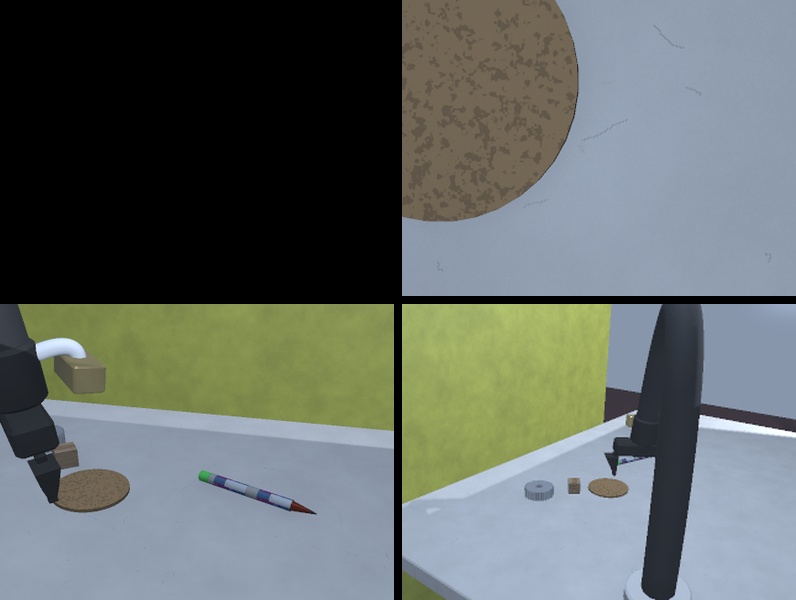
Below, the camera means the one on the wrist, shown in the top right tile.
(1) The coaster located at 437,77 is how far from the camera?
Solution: 142 mm
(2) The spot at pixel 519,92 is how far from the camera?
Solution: 141 mm
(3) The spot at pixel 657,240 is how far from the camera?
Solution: 145 mm
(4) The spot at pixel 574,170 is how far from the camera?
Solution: 145 mm
